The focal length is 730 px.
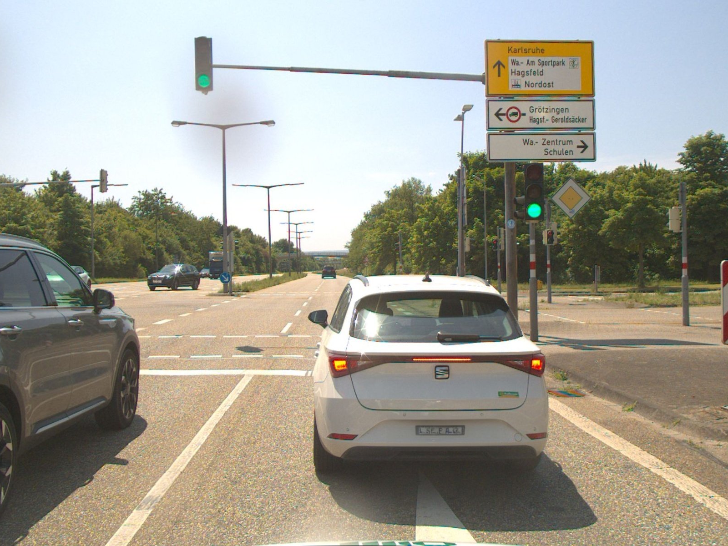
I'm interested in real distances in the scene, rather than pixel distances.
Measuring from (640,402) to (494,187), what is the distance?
2154 inches

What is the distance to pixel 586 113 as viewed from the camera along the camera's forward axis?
17.2 m

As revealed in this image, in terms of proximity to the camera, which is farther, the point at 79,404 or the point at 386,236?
the point at 386,236

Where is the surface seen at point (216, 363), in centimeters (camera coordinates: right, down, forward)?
(-235, 137, 1170)

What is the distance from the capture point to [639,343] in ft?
46.8

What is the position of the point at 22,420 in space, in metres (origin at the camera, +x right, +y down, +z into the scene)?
(-2.13, 0.88, 4.57)

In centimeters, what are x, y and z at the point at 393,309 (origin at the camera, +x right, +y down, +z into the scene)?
(22, 26, 540)

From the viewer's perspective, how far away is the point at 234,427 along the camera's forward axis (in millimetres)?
7101

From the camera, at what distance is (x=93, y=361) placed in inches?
233

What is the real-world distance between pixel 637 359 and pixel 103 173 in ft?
113

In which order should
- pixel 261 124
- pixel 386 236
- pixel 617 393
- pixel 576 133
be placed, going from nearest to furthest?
pixel 617 393 → pixel 576 133 → pixel 261 124 → pixel 386 236

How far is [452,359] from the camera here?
190 inches

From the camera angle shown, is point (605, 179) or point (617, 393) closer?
point (617, 393)

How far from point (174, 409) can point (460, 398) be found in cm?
416

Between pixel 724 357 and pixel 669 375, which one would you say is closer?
pixel 669 375

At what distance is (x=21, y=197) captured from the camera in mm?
63146

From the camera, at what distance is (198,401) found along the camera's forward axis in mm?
8364

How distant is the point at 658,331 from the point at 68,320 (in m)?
14.4

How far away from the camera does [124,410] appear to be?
682 centimetres

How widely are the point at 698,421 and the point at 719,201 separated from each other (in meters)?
53.4

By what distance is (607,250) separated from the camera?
56057mm

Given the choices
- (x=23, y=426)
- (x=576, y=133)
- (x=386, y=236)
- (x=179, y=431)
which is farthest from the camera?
(x=386, y=236)

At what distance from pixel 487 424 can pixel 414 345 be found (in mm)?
673
